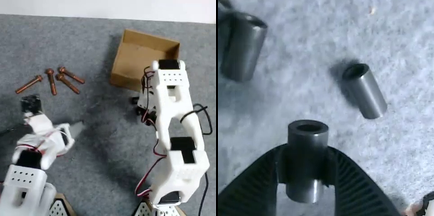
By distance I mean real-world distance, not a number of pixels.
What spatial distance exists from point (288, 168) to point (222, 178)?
0.339 ft

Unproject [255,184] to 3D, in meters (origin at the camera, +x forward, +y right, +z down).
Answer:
(0.095, -0.027, 0.030)

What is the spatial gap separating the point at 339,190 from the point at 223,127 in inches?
4.20

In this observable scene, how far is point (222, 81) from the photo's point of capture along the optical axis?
15.1 centimetres

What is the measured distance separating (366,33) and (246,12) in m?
0.068

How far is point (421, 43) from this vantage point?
5.97 inches

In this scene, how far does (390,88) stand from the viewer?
0.168 metres

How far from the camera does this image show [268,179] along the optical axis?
99mm

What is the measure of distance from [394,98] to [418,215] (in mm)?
145

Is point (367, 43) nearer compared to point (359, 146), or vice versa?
point (367, 43)

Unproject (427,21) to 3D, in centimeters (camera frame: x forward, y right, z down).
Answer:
(14.4, 5.9, -5.0)

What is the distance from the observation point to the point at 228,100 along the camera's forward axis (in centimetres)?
15.8

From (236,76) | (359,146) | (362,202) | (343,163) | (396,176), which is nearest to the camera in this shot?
(362,202)

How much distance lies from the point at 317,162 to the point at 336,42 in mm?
71

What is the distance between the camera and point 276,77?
15.3 centimetres

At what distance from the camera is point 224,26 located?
13.3 centimetres

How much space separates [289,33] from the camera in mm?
139

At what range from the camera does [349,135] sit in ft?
0.612

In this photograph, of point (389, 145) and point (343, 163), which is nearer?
point (343, 163)

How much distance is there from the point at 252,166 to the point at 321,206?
0.143 m

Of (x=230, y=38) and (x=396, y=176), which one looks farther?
(x=396, y=176)

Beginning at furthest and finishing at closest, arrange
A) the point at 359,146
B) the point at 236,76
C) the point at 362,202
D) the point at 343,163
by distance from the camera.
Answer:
the point at 359,146, the point at 236,76, the point at 343,163, the point at 362,202

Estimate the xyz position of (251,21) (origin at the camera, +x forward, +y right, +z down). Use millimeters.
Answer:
(124, -38, -44)
